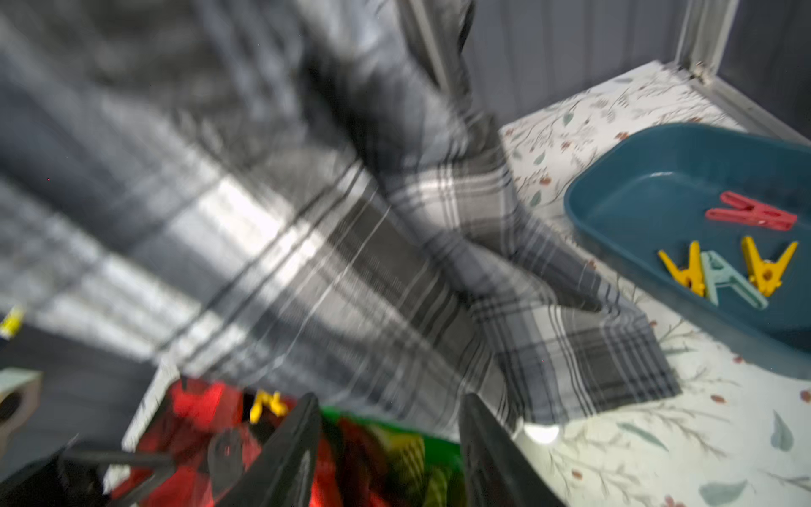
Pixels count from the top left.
Q1. How close are the fingertips to the yellow clothespin located at <688, 273>, distance-wise in cm? Format: JSON
A1. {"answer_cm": 34.7}

Q2. Is the dark teal plastic tub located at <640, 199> found on the right side of the jaws from the camera's view? Format: JSON
A2. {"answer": true}

Q3. please estimate depth for the dark teal plastic tub
In cm, please. Format: JSON
A3. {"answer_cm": 34.9}

